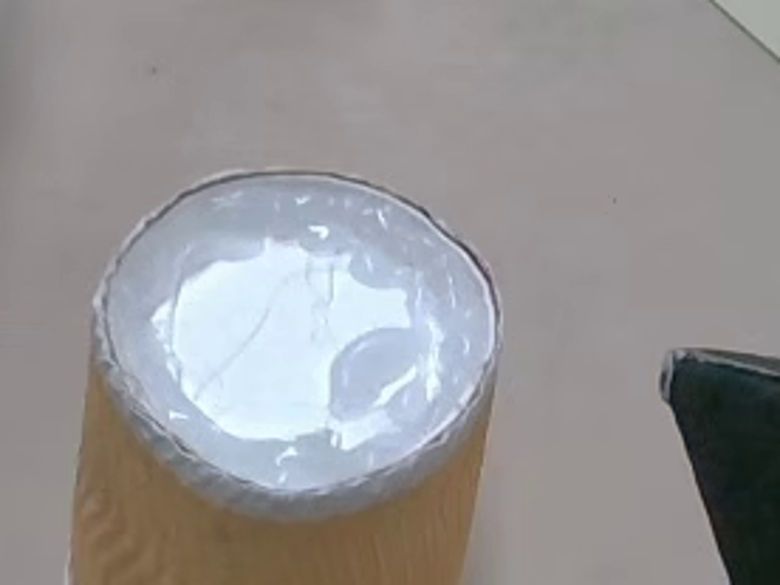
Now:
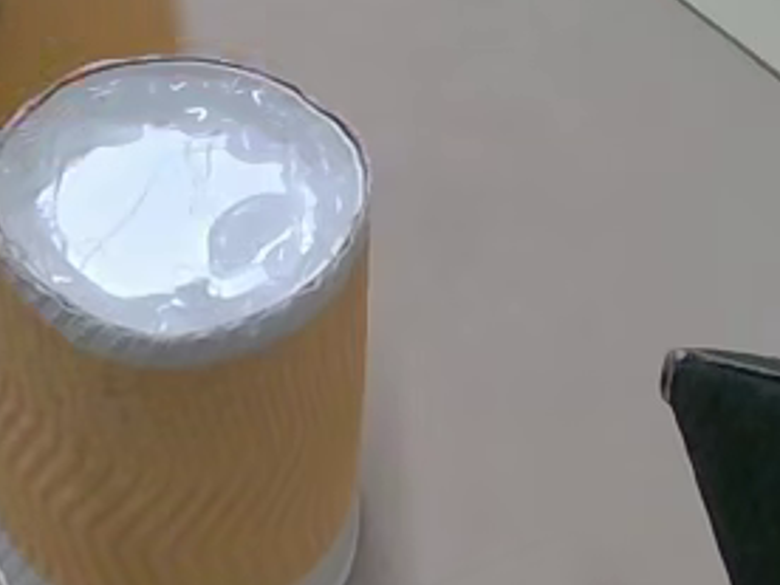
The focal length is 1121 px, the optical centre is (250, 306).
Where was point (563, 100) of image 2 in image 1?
[673, 184]
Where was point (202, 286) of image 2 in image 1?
[324, 437]
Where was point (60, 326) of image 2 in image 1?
[174, 468]
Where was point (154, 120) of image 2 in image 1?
[275, 235]
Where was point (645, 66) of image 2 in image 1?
[760, 150]
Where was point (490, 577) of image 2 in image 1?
out of view
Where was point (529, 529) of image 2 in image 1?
out of view
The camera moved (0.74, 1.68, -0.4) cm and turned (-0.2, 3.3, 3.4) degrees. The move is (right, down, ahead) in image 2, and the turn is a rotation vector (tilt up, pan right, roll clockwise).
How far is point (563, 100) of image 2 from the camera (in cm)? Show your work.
Match in image 1: (673, 184)
Lens distortion: small
With the camera's turn undone = (673, 184) rotated by (0.2, -3.3, -3.4) degrees = (593, 160)
Shift in y = 160 − 100 = 60 px
Pixels from centre = 160 − 306 = -146 px
Depth = (focal length × move down − pixels from centre × move ahead) / shift = (1121 × 1.68 − (-146) × (-0.4)) / 60 = (1883.28 − 58.4) / 60 = 1824.88 / 60 = 30.4 cm
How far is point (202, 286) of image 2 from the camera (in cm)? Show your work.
Match in image 1: (324, 437)
Lens distortion: small
With the camera's turn undone = (324, 437) rotated by (0.2, -3.3, -3.4) degrees = (267, 430)
Shift in y = 430 − 286 = 144 px
Pixels from centre = 430 − 306 = 124 px
Depth = (focal length × move down − pixels from centre × move ahead) / shift = (1121 × 1.68 − 124 × (-0.4)) / 144 = (1883.28 − (-49.6)) / 144 = 1932.88 / 144 = 13.4 cm
